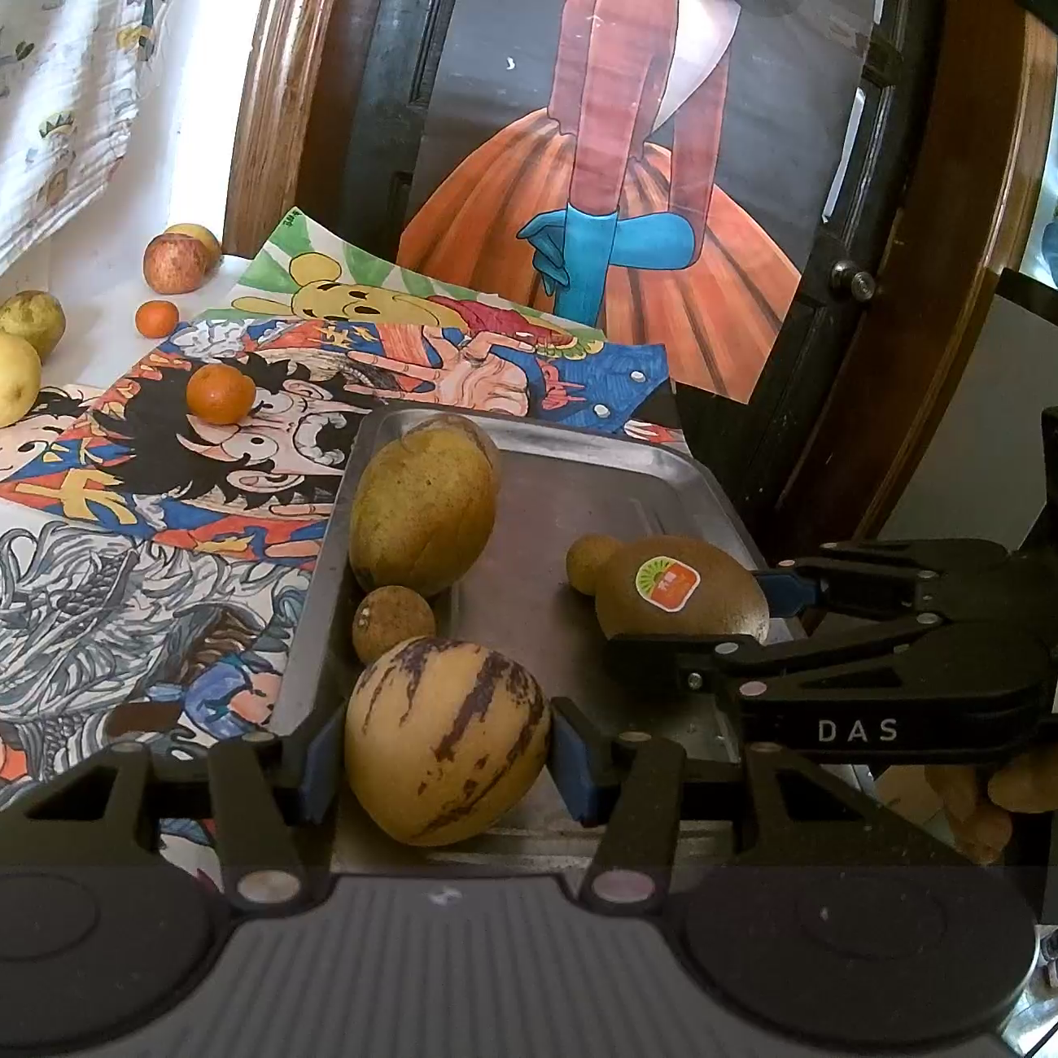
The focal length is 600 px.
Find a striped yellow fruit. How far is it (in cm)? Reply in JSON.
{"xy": [448, 725], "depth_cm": 12.2}
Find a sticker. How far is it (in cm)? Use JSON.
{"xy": [665, 582], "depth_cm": 19.2}
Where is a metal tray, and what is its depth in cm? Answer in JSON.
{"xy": [565, 483], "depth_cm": 32.2}
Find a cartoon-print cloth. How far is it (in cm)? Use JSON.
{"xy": [136, 468], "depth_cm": 25.7}
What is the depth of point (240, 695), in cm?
16.9
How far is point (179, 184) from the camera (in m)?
0.513
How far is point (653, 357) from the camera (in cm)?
41.5
